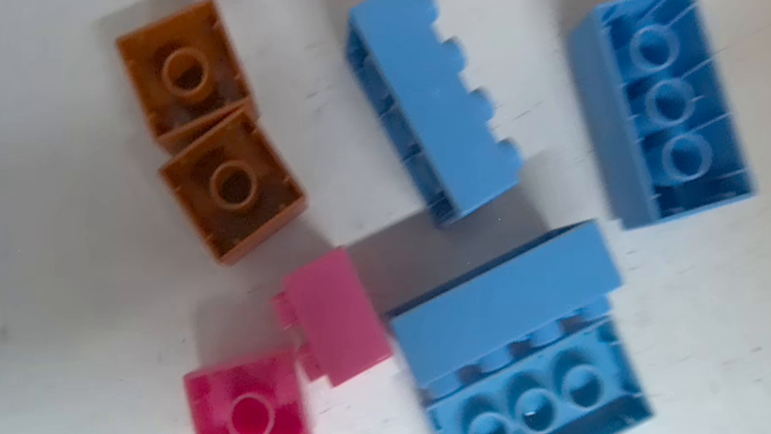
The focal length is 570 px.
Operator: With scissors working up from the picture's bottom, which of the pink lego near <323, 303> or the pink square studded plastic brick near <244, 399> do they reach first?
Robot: the pink square studded plastic brick
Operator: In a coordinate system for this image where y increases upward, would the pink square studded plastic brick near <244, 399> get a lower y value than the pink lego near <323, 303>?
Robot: yes
